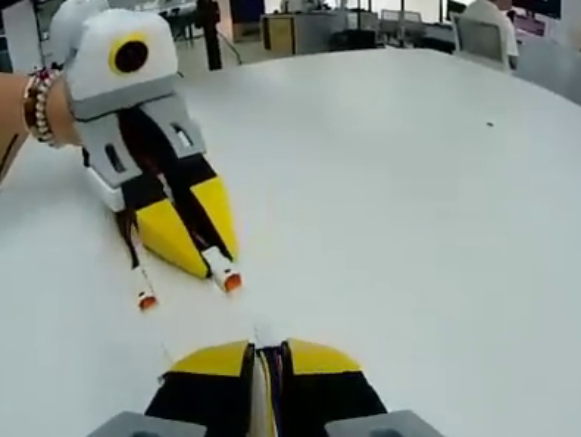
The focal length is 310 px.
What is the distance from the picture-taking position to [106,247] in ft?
0.593

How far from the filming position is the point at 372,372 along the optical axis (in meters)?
0.119

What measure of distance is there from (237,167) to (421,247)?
0.161m

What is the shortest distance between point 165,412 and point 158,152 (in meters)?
0.174

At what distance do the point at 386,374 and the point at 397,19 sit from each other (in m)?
5.236

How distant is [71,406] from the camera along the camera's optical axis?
9.6 cm

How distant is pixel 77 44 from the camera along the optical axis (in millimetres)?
135

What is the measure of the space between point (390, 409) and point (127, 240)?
0.182 m

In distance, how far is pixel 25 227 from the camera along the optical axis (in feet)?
0.653

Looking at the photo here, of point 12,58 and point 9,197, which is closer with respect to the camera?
point 9,197

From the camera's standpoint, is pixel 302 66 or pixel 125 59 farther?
pixel 302 66

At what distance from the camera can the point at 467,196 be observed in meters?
0.217

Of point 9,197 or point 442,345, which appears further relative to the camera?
point 9,197

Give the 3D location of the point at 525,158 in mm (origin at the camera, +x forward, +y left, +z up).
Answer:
(269, -265, 63)

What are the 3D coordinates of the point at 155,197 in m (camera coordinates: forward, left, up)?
(0.159, 0.074, 0.011)

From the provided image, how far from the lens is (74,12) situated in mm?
128

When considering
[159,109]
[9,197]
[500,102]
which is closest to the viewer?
[159,109]

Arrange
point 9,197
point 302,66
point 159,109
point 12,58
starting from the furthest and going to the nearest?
point 12,58, point 302,66, point 9,197, point 159,109

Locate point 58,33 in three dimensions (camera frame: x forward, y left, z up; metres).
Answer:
(0.130, 0.145, 0.119)

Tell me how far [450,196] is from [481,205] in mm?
27

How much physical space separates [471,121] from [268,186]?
0.975 ft

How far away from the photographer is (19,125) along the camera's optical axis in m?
0.184

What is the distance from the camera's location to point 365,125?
1.062 ft
